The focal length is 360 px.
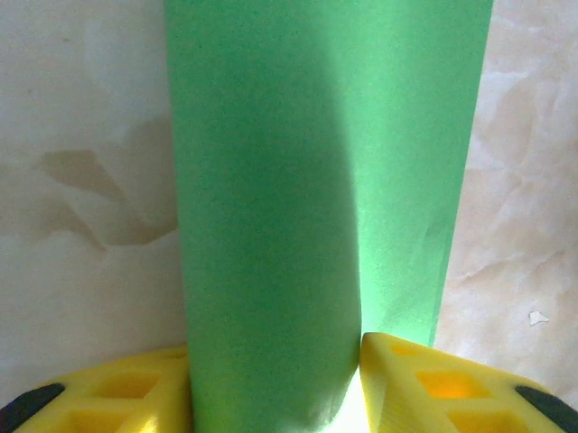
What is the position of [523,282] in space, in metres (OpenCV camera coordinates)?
(0.095, 0.025, 0.139)

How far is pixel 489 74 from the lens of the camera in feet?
0.334

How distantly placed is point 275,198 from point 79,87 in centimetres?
4.1

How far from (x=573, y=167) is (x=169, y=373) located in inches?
6.02

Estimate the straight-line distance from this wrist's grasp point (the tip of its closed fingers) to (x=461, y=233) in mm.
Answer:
68

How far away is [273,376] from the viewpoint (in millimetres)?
72

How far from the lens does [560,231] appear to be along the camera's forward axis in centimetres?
13.9

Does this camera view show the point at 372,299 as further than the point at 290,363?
Yes

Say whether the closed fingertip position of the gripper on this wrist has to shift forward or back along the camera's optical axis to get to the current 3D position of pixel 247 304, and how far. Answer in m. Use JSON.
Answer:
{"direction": "back", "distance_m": 0.025}

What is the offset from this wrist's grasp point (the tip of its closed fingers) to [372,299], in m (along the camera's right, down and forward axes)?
(0.024, -0.013, 0.003)

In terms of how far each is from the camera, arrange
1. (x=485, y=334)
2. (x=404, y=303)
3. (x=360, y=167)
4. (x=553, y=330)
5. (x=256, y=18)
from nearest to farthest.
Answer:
1. (x=256, y=18)
2. (x=360, y=167)
3. (x=404, y=303)
4. (x=485, y=334)
5. (x=553, y=330)

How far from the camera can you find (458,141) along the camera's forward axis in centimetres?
10.0

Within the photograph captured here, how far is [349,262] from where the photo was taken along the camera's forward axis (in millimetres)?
85

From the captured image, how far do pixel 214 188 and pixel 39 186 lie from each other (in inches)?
1.28

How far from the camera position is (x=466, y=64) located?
0.306 feet

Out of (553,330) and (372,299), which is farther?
(553,330)

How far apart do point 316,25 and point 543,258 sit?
5.16 inches

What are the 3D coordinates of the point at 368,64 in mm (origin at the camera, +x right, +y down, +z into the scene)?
(19, -34, 78)

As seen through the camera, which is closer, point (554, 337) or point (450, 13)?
point (450, 13)

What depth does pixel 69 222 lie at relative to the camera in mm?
69

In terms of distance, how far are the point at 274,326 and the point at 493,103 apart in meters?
0.092

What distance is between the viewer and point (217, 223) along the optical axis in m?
0.066

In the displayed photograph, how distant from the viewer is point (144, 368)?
7.1cm

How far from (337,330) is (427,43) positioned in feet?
0.236

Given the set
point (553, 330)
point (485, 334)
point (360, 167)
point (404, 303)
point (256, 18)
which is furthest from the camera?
point (553, 330)

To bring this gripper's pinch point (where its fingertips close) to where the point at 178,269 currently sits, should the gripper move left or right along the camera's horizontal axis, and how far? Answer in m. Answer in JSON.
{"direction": "left", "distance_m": 0.024}

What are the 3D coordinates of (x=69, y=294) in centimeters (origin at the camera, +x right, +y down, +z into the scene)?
(-4.4, 1.5, 7.2)
